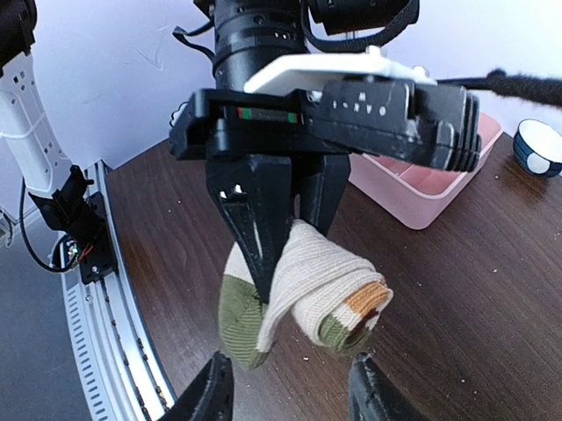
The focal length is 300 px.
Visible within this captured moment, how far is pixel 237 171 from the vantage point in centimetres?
13.5

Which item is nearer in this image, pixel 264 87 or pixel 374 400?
pixel 374 400

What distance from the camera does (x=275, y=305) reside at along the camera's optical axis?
120mm

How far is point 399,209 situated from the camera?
36.9 centimetres

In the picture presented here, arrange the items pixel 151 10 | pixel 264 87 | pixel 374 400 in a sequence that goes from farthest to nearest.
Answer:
pixel 151 10, pixel 264 87, pixel 374 400

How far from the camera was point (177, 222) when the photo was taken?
1.457 ft

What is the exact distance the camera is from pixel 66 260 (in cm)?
42.7

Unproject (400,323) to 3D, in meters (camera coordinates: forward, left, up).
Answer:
(0.307, -0.132, -0.131)

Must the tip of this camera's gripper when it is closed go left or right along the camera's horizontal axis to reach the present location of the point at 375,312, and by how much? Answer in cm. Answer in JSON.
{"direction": "right", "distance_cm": 3.4}

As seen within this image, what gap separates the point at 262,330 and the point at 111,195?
0.513 m

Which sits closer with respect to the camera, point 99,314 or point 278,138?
point 278,138

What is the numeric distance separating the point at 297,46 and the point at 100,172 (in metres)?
0.587

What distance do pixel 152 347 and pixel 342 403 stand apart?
238 mm

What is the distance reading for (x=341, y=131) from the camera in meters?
0.092

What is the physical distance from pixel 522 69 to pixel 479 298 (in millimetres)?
431

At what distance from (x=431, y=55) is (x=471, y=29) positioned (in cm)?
13.0

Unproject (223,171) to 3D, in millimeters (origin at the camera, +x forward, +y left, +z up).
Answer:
(146, 31, 19)

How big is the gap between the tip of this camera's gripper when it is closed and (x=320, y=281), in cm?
3.6

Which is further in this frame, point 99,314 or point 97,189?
point 97,189

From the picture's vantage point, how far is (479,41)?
43.8 centimetres

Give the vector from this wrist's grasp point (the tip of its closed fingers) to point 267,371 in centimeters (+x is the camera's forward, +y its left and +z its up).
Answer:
(20.3, 2.1, -12.5)

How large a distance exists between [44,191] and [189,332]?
0.270m

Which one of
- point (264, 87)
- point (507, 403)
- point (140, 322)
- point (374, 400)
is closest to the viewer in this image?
point (374, 400)

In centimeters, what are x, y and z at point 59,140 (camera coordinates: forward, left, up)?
(50.3, 48.8, 14.7)

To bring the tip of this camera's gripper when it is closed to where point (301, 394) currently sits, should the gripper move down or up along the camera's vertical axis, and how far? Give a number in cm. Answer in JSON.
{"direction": "down", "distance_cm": 14.4}

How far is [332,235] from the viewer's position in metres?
0.393

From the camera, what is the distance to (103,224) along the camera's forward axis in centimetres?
45.0
